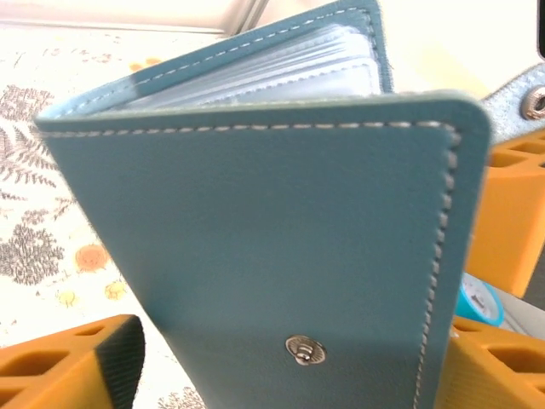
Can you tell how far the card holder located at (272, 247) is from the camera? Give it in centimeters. 5.9 cm
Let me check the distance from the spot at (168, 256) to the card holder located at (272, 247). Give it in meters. 0.023 m
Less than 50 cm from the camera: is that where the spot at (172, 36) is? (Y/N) N
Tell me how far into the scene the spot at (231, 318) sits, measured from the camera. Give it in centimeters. 7.4 cm
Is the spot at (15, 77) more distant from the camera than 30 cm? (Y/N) Y
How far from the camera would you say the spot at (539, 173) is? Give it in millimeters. 79 mm
